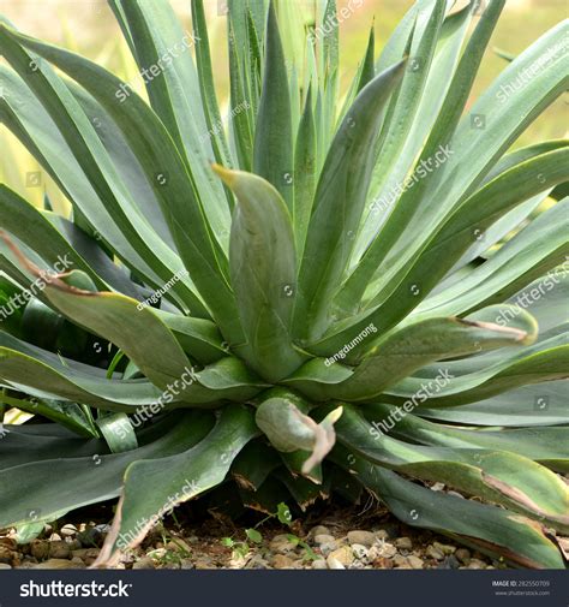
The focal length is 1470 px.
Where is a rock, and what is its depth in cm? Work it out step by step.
Position in the image: (59, 564)
Opposite edges: (34, 566), (84, 565)
Size in pixels = √((84 − 34)² + (566 − 565)²) = 50 px
Physical size ≈ 6.6 cm
Depth = focal length × physical size ÷ size in pixels = 1470 × 6.6 ÷ 50 = 194.0 cm
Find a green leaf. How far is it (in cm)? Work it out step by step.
Position in the image: (340, 203)
Opposite edges: (301, 338), (381, 73)
Size in pixels = √((381 − 301)² + (338 − 73)²) = 277 px
Physical size ≈ 36.2 cm
Depth = focal length × physical size ÷ size in pixels = 1470 × 36.2 ÷ 277 = 192.1 cm
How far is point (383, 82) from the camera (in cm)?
175.2
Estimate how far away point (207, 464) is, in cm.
189.7
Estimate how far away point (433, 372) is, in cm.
211.0
